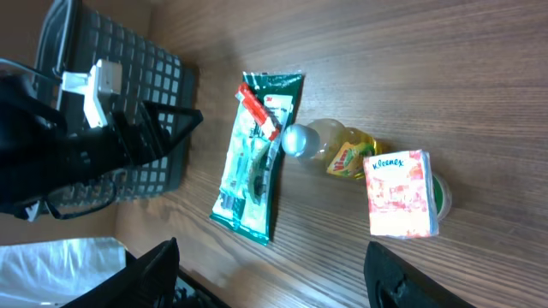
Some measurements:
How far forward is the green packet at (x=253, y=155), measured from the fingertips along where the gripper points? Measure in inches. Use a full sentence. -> Projected onto the approach axis, the distance from the fingertips to the green packet at (x=253, y=155) comes to 13.9in.
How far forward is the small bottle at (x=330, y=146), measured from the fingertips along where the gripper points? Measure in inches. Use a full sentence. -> Projected onto the approach axis, the distance from the fingertips to the small bottle at (x=330, y=146) comes to 7.3in.
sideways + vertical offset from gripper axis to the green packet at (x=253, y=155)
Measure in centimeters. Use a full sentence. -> In the gripper's own frame, pointing the fingers straight at the green packet at (x=253, y=155) calls for a shift of 3.2cm to the left and 12.6cm down.
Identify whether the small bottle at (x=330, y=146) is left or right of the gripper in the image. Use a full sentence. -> The small bottle at (x=330, y=146) is positioned to the gripper's right.
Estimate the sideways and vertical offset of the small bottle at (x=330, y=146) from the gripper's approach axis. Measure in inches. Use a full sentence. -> Aligning the claw with the small bottle at (x=330, y=146) in gripper coordinates takes 2.3in to the right and 1.5in down.
